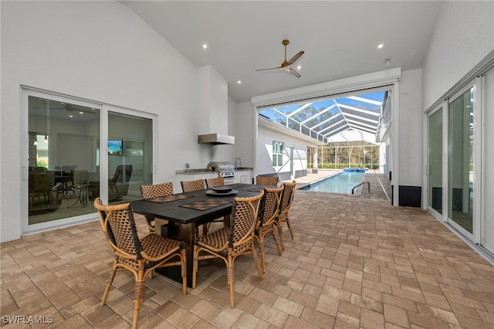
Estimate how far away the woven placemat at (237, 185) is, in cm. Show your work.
Edge pixels: (229, 186), (245, 184)
True size ~ 30.1 cm
Size in the image = sqrt((245 - 229)**2 + (186 - 184)**2) = 16 px
Focal length ~ 200 px
Distance = focal length * true size / size in the image = 200 * 30.1 / 16 = 376.2 cm
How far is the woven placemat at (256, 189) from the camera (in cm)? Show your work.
Edge pixels: (247, 190), (263, 190)
True size ~ 26.2 cm
Size in the image = 263 - 247 = 16 px
Distance = focal length * true size / size in the image = 200 * 26.2 / 16 = 327.5 cm
